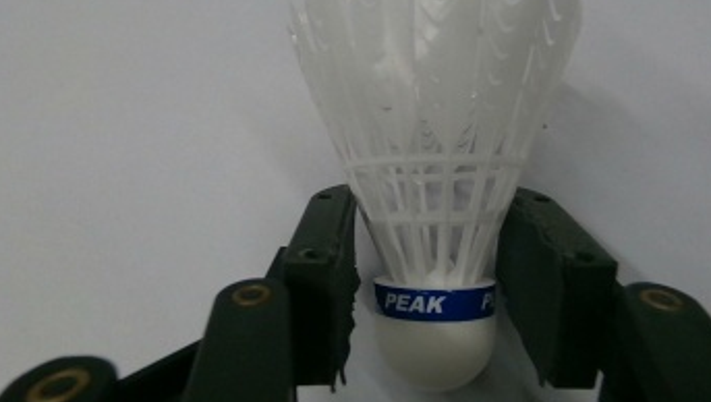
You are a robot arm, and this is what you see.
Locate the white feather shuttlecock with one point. (x=442, y=94)
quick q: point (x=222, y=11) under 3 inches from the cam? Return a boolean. false
